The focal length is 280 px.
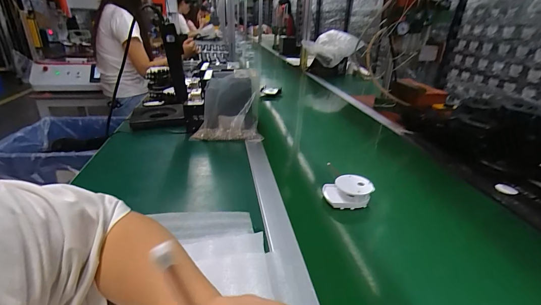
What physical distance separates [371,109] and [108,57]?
51.01 inches

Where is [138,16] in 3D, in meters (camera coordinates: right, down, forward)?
(-0.700, -0.716, 1.500)

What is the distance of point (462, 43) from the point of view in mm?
2329

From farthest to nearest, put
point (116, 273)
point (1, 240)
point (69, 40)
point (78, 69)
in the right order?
1. point (69, 40)
2. point (78, 69)
3. point (116, 273)
4. point (1, 240)

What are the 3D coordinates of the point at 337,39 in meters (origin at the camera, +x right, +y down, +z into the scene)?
(0.360, -0.611, 1.531)

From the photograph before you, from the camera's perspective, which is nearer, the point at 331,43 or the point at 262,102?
the point at 262,102

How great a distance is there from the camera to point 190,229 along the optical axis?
1.363 ft

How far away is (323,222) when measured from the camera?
125.1 cm

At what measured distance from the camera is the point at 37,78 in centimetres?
187.2

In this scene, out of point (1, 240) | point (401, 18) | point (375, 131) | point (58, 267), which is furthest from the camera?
point (375, 131)

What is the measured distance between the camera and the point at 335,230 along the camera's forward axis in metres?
1.19

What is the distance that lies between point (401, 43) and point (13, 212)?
980mm

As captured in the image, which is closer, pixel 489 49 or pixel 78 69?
pixel 78 69

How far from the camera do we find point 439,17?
0.94m

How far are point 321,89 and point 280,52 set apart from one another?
1.28 metres

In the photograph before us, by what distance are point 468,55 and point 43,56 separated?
3.15 m

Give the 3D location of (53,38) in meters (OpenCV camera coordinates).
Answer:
(-1.588, -0.832, 2.075)

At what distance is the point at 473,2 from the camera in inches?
86.87

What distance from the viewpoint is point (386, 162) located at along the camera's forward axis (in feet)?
3.77

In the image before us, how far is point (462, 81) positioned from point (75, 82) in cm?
289.7

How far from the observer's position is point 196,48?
1.53 meters

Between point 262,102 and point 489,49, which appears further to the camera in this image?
point 489,49

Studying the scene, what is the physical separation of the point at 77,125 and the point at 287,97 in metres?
1.00
